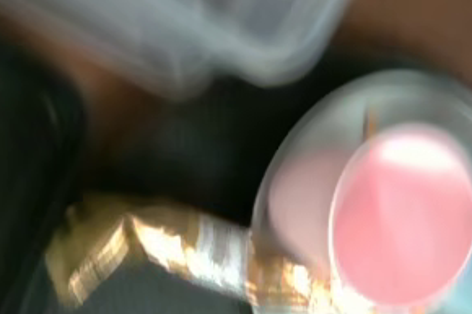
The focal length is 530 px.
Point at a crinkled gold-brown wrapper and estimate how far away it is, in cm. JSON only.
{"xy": [121, 231], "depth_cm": 22.2}
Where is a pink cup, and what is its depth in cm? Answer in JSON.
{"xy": [404, 210], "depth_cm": 23.4}
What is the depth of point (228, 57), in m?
0.168
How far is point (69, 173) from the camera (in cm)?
24.7
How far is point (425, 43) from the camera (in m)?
0.323
